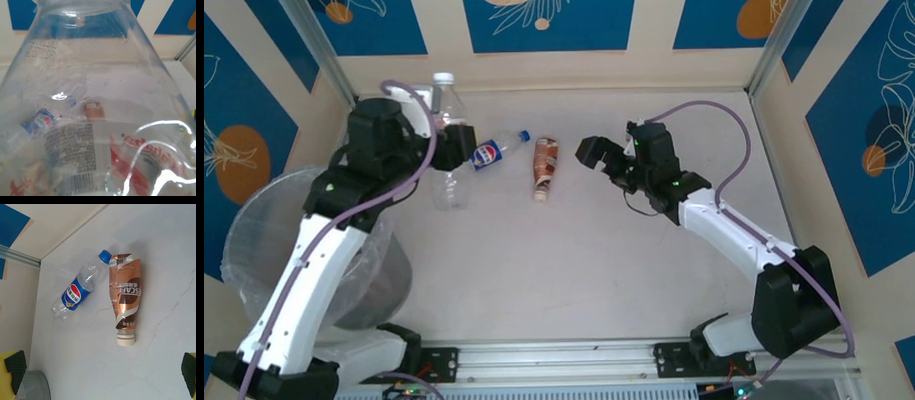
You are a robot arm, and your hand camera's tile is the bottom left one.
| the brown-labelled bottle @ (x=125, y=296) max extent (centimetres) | 16 |
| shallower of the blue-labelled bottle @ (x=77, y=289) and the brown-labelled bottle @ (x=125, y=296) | brown-labelled bottle |
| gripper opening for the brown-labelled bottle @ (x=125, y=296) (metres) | 0.05 |
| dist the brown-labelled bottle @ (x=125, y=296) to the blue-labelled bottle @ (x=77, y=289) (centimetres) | 15 |
